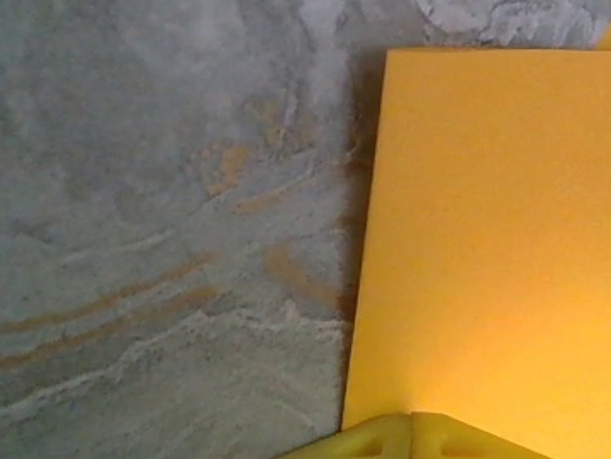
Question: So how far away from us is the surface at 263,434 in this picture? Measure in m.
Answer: The depth is 0.078 metres.

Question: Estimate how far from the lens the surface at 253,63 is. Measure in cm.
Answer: It's 6.3 centimetres away.

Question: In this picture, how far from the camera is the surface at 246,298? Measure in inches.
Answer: The surface at 246,298 sits about 2.8 inches away.

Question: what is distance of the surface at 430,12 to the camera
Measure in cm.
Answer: Depth: 7.5 centimetres.

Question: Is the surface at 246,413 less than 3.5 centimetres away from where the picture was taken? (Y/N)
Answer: N.

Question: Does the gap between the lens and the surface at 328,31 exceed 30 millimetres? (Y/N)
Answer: Y.

